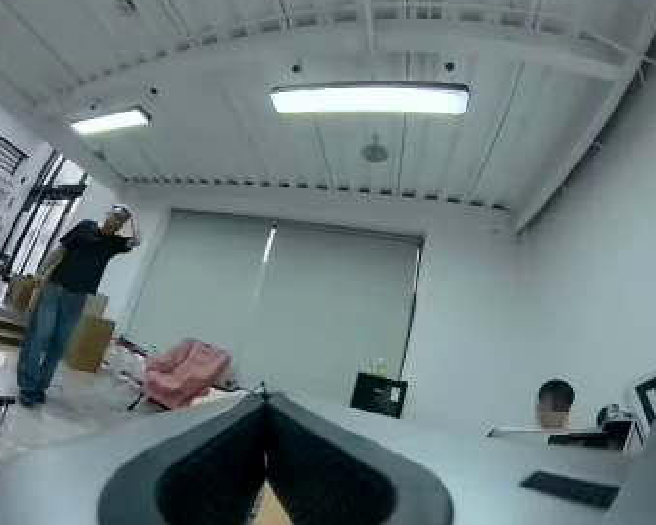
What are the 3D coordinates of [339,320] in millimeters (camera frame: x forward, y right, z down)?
(3084, 129, 609)

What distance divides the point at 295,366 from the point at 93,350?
2.450m

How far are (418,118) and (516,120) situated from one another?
732 mm

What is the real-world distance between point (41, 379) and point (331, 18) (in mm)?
3258

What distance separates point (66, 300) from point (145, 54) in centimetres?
207.7

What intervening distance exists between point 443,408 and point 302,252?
2166 millimetres

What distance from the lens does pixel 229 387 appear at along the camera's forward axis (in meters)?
2.868

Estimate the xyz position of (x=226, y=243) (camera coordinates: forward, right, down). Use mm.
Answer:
(3583, -1309, -248)

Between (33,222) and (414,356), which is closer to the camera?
(414,356)

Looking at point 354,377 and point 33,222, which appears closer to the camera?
point 354,377

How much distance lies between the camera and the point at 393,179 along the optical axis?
2942 millimetres

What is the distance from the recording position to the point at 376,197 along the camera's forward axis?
321.6 cm

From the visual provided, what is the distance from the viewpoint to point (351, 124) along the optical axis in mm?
2297

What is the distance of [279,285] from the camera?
3.292 metres

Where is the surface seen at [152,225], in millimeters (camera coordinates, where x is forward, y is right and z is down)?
(3619, -2472, -523)

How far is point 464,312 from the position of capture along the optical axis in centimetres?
279.6

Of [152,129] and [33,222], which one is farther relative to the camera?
[33,222]

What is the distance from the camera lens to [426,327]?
9.191 ft

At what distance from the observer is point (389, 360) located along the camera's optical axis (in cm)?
287.7

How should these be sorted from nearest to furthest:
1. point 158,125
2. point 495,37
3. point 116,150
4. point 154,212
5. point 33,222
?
1. point 495,37
2. point 158,125
3. point 116,150
4. point 154,212
5. point 33,222

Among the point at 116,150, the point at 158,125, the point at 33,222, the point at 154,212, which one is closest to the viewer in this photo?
the point at 158,125

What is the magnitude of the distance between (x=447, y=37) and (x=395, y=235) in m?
2.207

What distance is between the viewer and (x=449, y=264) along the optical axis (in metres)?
2.980
